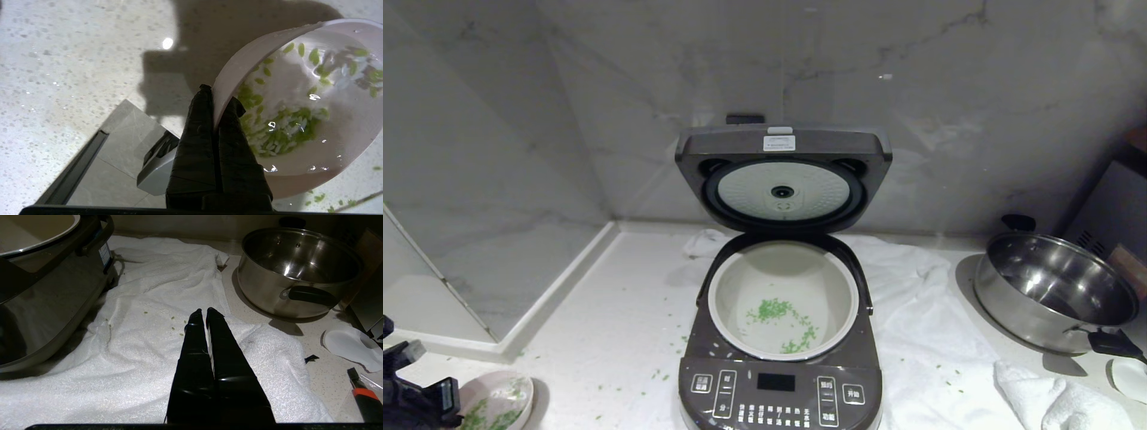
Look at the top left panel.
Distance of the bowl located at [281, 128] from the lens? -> roughly 16.5 cm
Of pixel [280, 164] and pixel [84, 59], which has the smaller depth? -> pixel [84, 59]
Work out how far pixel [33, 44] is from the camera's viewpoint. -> roughly 13.1 cm
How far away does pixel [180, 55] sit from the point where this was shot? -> roughly 14.5 cm
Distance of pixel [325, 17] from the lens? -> roughly 14.3 cm
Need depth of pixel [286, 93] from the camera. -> roughly 15.7 cm
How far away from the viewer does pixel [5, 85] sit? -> roughly 14.1 cm
